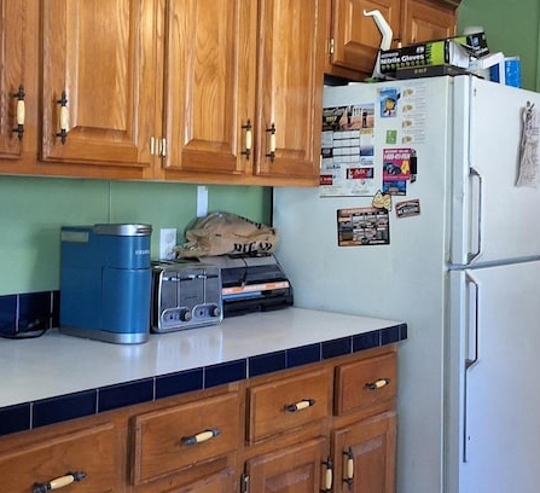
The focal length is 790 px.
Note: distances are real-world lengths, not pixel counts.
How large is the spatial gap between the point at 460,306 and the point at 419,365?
246 millimetres

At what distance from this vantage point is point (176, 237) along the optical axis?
270 cm

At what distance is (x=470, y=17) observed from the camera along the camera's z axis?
3.45 m

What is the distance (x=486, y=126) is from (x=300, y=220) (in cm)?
73

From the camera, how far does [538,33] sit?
3.30 metres

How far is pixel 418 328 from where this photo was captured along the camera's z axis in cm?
265

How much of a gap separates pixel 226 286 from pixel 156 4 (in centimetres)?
95

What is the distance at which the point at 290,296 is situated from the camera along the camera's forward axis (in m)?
2.89

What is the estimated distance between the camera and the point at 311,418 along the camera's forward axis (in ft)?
7.44

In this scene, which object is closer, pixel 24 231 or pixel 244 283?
pixel 24 231

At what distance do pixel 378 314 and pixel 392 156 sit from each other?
21.2 inches

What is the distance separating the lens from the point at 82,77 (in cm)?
195

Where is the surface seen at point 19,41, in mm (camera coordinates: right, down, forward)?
(-582, -476, 1803)

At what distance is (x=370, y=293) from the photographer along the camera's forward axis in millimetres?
2747

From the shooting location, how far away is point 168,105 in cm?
218

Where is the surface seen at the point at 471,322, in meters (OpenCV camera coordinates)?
(0.64, 0.24, 2.58)

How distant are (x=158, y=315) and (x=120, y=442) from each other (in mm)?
606

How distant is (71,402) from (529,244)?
1974mm

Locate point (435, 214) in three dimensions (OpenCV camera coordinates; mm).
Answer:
(531, -104, 2571)

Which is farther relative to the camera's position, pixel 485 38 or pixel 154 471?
pixel 485 38

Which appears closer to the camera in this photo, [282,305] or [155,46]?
[155,46]

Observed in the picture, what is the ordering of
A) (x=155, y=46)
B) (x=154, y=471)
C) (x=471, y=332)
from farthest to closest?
1. (x=471, y=332)
2. (x=155, y=46)
3. (x=154, y=471)

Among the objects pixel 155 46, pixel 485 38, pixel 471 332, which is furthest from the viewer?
pixel 485 38
